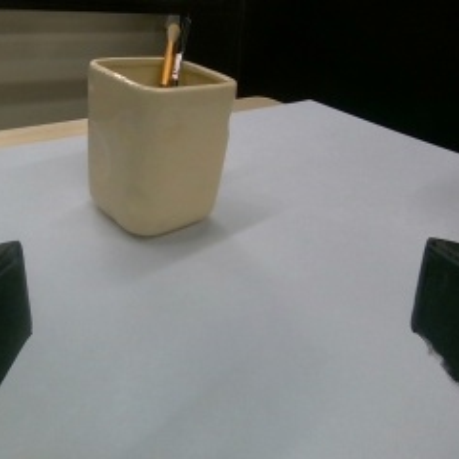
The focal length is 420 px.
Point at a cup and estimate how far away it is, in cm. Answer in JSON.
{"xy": [157, 144], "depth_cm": 25.6}
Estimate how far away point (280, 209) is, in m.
0.366
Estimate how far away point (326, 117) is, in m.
0.620
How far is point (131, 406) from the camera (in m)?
0.190
